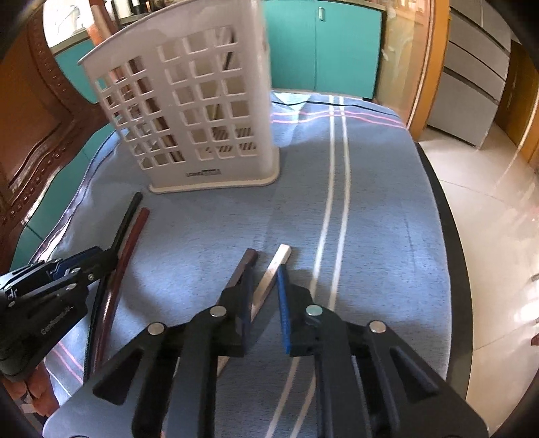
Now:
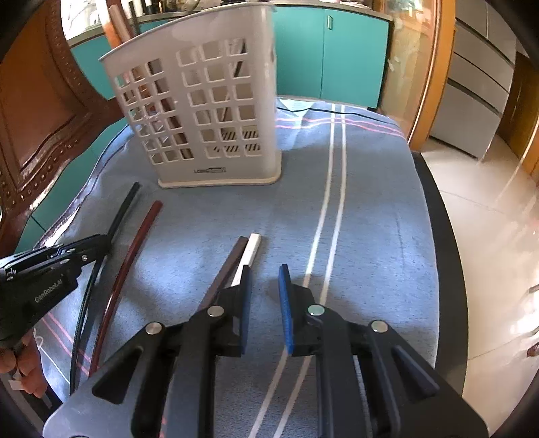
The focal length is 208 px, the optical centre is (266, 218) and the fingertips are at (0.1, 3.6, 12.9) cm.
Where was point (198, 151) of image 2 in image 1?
[189, 153]
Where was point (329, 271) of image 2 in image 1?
[336, 280]
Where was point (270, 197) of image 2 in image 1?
[268, 199]
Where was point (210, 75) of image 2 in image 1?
[197, 70]
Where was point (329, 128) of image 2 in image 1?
[329, 121]
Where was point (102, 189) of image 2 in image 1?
[92, 197]
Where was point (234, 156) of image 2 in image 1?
[228, 157]
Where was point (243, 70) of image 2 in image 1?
[233, 63]
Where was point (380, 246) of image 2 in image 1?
[389, 250]
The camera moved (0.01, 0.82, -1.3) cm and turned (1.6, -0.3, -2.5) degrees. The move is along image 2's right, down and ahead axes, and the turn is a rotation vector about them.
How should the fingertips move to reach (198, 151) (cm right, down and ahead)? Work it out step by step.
Match in image 1: (189, 153)
Lens distortion: small
Corrected for the turn = (189, 153) rotated by (-1.6, 0.3, 2.5) degrees = (194, 156)
Shift in y = 156 - 151 = 5 px, too small to triangulate
Depth by eye ≈ 16.9 cm
Right of the camera ≈ -6.0 cm
Down from the camera ≈ -5.9 cm
From the fingertips = (right, down, depth) - fingertips = (-6.0, -5.9, 16.9) - (0.1, 3.6, 12.9) = (-6.1, -9.5, 4.0) cm
Between the fingers? no
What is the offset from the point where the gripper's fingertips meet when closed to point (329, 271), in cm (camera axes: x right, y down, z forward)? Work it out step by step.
Match in image 1: (336, 280)
Lens distortion: small
Corrected for the turn = (336, 280) rotated by (-1.6, 0.3, 2.5) degrees = (335, 290)
Shift in y = 290 - 271 = 19 px
Pixels from centre = 290 - 218 = 72 px
Depth = (focal length * move down - pixels from centre * move ahead) / shift = (208 * 0.82 - 72 * (-1.3)) / 19 = (170.56 - (-93.6)) / 19 = 264.16 / 19 = 13.9 cm
Right of the camera ≈ 4.5 cm
Down from the camera ≈ 3.8 cm
From the fingertips = (right, down, depth) - fingertips = (4.5, 3.8, 13.9) - (0.1, 3.6, 12.9) = (4.4, 0.2, 1.0) cm
Between the fingers? maybe
